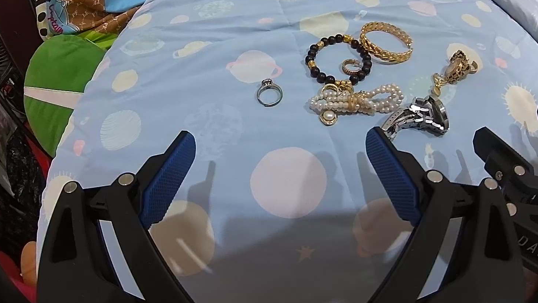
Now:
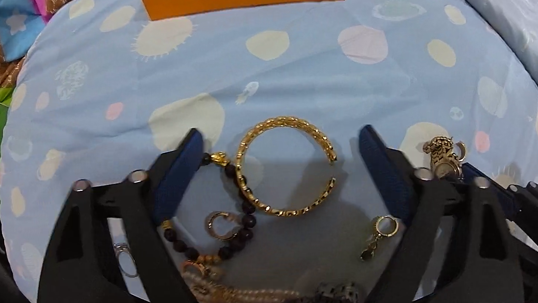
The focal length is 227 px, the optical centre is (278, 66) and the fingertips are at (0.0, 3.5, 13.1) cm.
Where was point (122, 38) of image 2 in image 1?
out of view
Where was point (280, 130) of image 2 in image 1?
[379, 32]
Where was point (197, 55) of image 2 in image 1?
[324, 0]
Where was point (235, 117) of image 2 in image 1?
[354, 23]
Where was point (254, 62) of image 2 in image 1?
[361, 5]
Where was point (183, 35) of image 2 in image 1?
out of view
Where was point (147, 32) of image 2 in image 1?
out of view
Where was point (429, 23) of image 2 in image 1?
[463, 6]
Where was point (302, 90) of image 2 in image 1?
[390, 18]
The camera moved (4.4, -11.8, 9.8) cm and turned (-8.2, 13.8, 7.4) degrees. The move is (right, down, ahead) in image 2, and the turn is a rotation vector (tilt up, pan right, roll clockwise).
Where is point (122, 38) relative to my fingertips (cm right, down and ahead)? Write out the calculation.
Match in image 1: out of view, so can't triangulate
Depth: about 19.2 cm
Right of the camera: about -16.1 cm
Down from the camera: about -2.9 cm
From the fingertips = (right, down, depth) - fingertips = (-16.1, -2.9, 19.2) - (0.0, 3.5, 13.1) = (-16.1, -6.4, 6.1) cm
If I closed now, would that point be between the fingertips? no
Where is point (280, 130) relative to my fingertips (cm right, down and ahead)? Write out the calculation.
Match in image 1: (379, 32)
Lens distortion: small
Without the rotation = (379, 32) rotated by (8.2, -13.8, -7.4) degrees = (314, -8)
Shift in y = -8 - 130 = -138 px
Pixels from centre = -8 - 66 = -74 px
Depth = (focal length * move down - pixels from centre * move ahead) / shift = (227 * (-11.8) - (-74) * 9.8) / (-138) = (-2678.6 - (-725.2)) / (-138) = -1953.4 / (-138) = 14.2 cm
Right of the camera = (x - centre x) * depth / focal length = (280 - 278) * 14.2 / 227 = 0.1 cm
Down from the camera = (y - centre y) * depth / focal length = (130 - 66) * 14.2 / 227 = 4.0 cm
From the fingertips = (right, down, depth) - fingertips = (0.1, 4.0, 14.2) - (0.0, 3.5, 13.1) = (0.1, 0.5, 1.1) cm
If I closed now, would that point be between the fingertips? maybe
